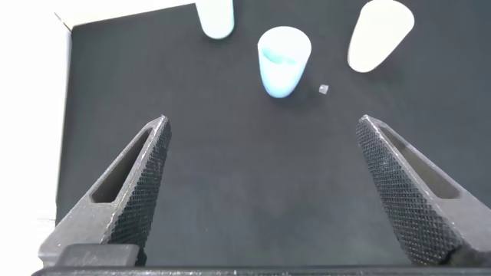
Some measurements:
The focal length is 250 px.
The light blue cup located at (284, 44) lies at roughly 40 cm from the camera.
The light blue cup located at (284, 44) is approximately 7 cm in width.
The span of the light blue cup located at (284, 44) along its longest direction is 11 cm.
